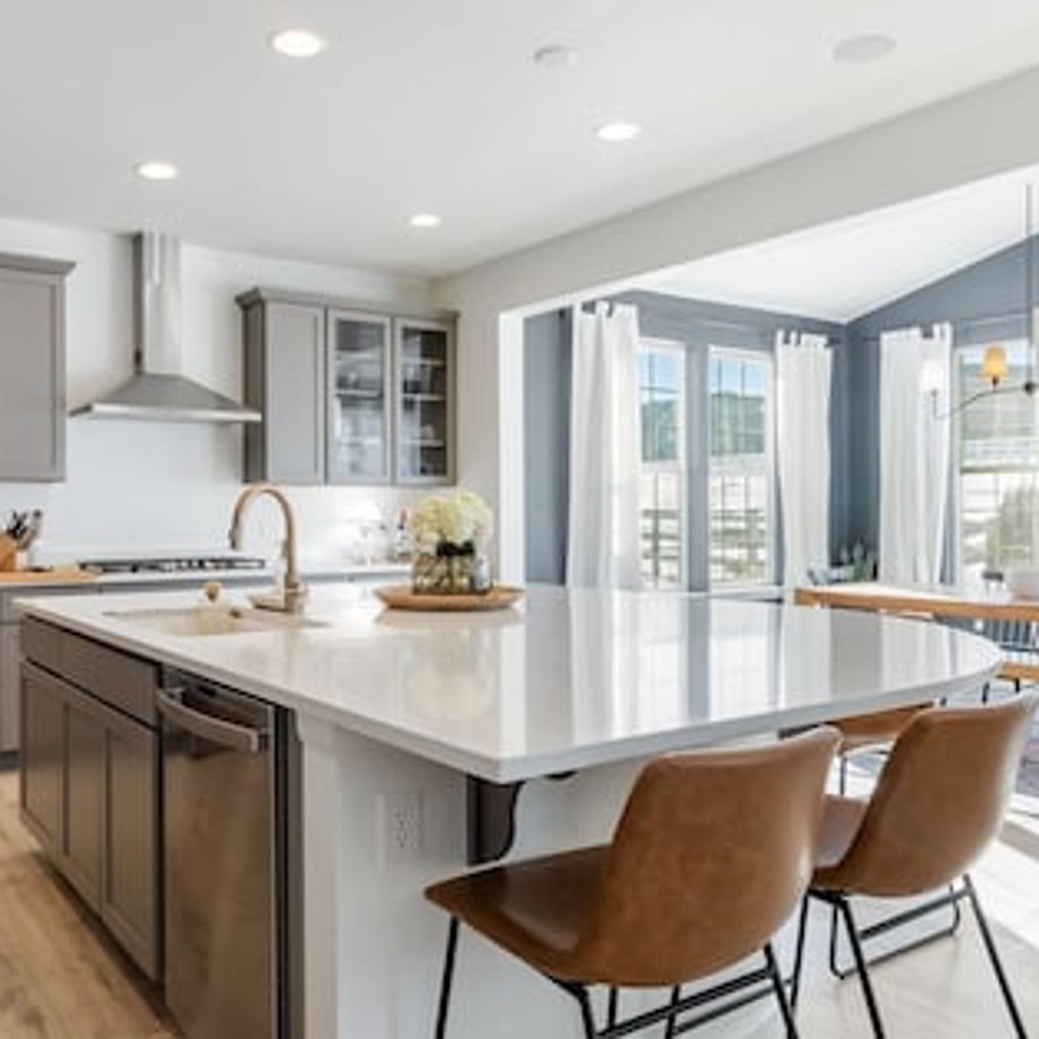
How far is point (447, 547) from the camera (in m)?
2.828
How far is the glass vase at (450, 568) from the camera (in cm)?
283.6
